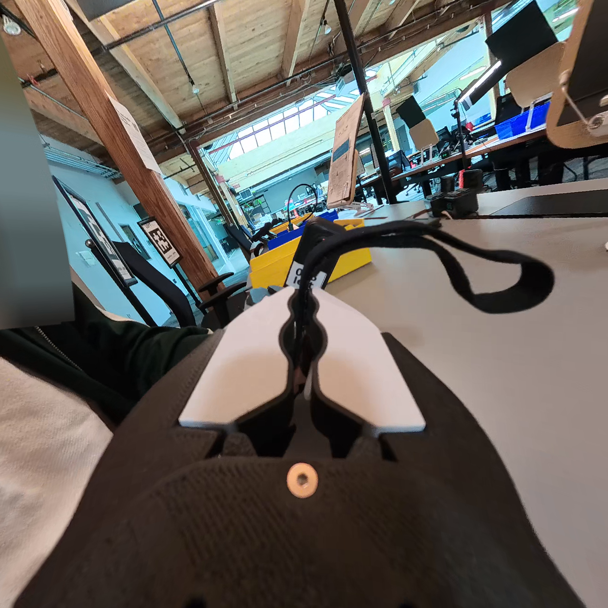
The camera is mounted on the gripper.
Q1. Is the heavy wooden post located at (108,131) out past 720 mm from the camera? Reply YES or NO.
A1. YES

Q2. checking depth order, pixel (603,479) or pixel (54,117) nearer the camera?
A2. pixel (603,479)

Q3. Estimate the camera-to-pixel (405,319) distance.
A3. 343 mm

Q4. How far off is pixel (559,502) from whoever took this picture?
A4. 135 mm

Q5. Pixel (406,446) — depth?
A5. 61 mm

